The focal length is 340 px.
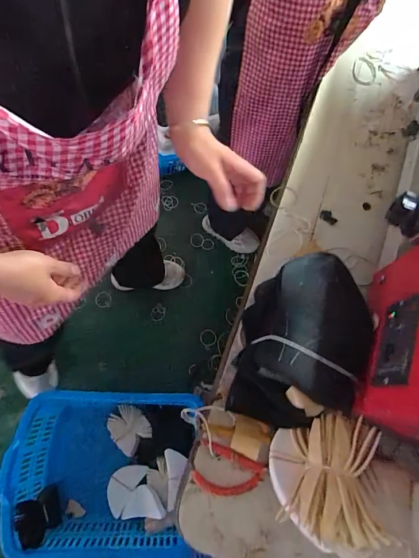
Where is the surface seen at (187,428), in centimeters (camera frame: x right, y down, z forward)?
(-6.8, 46.4, 104.1)

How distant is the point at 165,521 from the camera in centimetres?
95.3

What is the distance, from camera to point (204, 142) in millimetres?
428

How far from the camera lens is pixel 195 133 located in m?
0.42

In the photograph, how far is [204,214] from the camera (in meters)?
1.34

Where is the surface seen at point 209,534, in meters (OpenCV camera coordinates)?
(0.000, 0.300, 0.394)

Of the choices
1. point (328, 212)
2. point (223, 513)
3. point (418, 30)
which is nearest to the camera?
point (223, 513)

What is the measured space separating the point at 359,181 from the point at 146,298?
3.008 feet

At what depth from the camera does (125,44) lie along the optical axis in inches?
8.30

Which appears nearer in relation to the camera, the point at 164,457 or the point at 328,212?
the point at 328,212

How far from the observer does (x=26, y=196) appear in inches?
14.19

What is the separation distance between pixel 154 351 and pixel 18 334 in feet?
2.22

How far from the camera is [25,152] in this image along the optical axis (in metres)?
0.22

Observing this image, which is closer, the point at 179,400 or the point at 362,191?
the point at 362,191

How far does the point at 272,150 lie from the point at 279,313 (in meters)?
0.47

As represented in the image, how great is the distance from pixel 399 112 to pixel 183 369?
97.0 centimetres

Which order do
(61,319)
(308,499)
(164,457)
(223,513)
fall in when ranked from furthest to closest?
(164,457), (61,319), (223,513), (308,499)

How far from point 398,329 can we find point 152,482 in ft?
3.10

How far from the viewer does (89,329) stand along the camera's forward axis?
4.037 feet

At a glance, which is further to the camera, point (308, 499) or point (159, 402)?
point (159, 402)

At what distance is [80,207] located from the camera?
0.45 metres

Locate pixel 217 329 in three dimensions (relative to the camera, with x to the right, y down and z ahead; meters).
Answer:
(0.029, 0.188, 1.247)

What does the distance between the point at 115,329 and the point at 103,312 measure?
79 mm
